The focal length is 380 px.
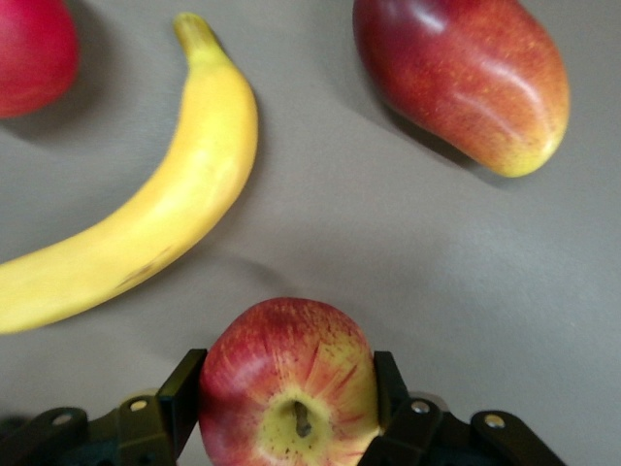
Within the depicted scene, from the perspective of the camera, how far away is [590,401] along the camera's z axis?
0.769 ft

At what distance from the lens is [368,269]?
0.712 feet

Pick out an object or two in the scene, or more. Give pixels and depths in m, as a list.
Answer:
- yellow banana [146,223]: 0.171 m
- red-yellow mango [467,79]: 0.157 m
- crown [29,48]: 0.149 m

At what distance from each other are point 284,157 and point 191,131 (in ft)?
0.177

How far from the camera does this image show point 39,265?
17.4cm

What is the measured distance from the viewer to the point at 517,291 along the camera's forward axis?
22.4cm

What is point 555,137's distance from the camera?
0.172 meters

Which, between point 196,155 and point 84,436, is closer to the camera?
point 84,436

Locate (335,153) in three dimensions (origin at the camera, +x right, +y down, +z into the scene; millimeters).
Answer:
(12, -46, 209)

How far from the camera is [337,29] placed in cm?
20.2

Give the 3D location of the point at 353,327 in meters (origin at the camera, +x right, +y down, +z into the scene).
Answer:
(0.016, 0.036, 0.148)

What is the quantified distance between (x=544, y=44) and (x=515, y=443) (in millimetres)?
155

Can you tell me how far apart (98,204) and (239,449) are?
0.499 ft

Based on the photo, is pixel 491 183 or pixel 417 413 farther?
pixel 491 183

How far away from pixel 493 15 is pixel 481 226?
4.35 inches

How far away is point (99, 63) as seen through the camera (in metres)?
0.197

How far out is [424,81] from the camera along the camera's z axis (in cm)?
16.1
